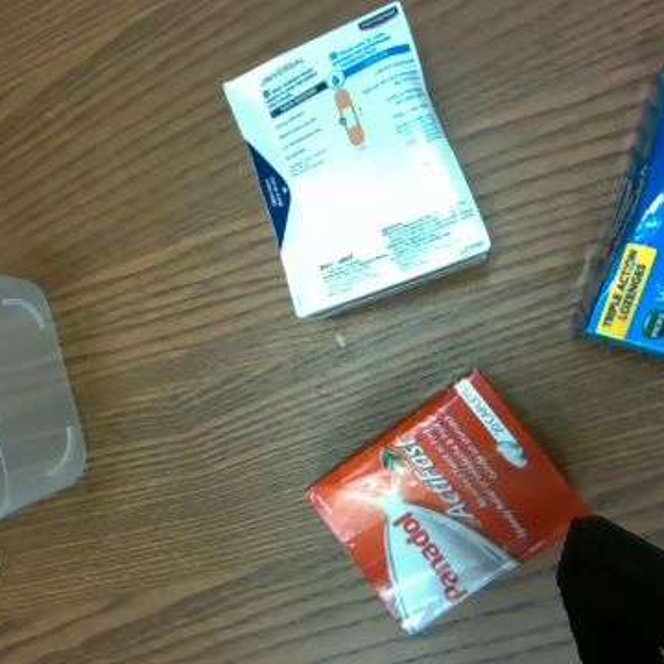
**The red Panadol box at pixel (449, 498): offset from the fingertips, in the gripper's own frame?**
right: 7.0 cm, down: 8.6 cm, forward: 11.3 cm

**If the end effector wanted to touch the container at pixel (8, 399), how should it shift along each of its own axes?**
left: 11.0 cm, down: 6.0 cm, forward: 14.4 cm

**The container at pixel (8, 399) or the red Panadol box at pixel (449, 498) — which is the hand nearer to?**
red Panadol box

